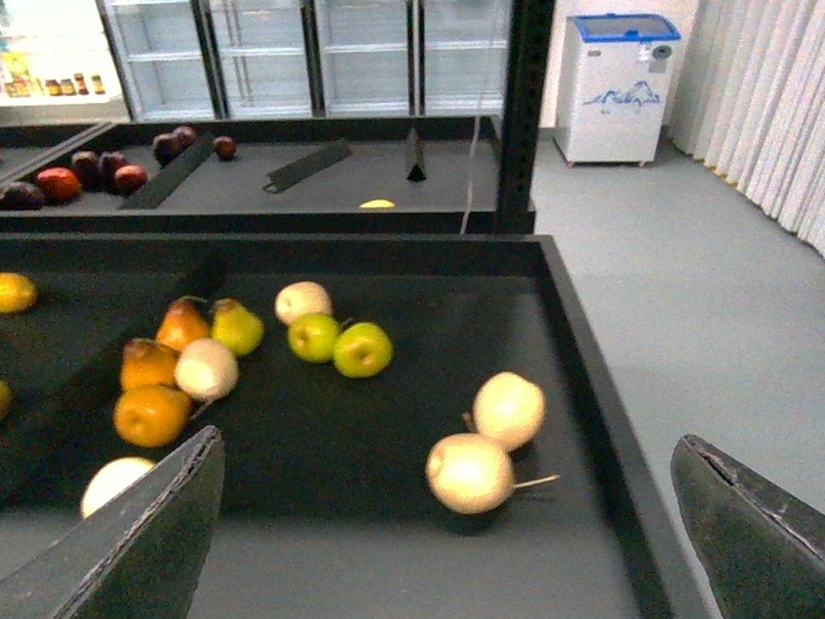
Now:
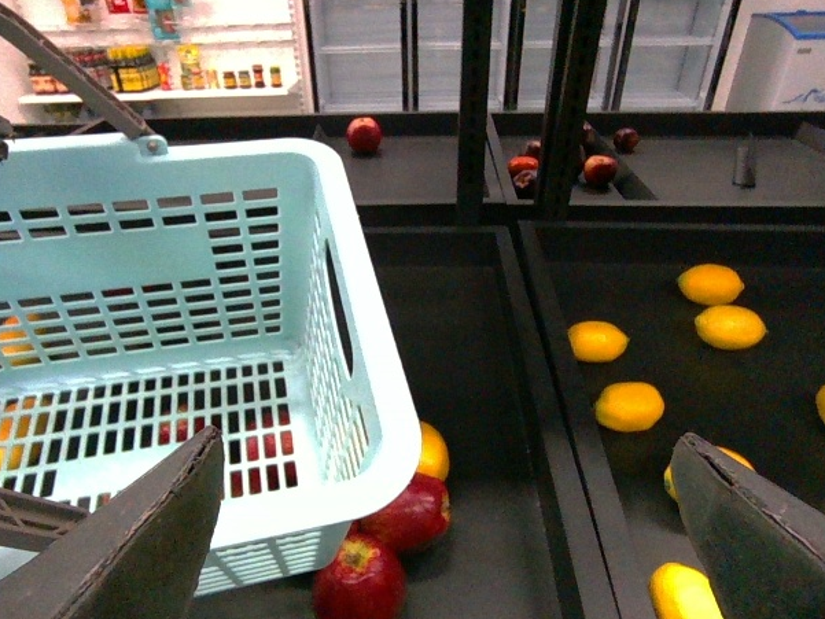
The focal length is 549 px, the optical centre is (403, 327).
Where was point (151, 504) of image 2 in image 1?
on the gripper
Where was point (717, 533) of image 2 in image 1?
on the gripper
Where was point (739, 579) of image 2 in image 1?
on the gripper
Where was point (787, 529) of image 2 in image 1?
on the gripper
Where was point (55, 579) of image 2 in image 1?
on the gripper
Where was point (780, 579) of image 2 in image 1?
on the gripper
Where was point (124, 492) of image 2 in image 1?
on the gripper
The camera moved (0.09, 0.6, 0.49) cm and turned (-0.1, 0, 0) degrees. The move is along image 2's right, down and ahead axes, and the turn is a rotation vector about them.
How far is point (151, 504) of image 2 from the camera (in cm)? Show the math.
Match in image 1: it moves with the camera, so can't triangulate
Estimated depth ≈ 7.6 cm
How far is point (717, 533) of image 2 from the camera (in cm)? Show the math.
Match in image 1: it moves with the camera, so can't triangulate
Estimated depth ≈ 8.7 cm
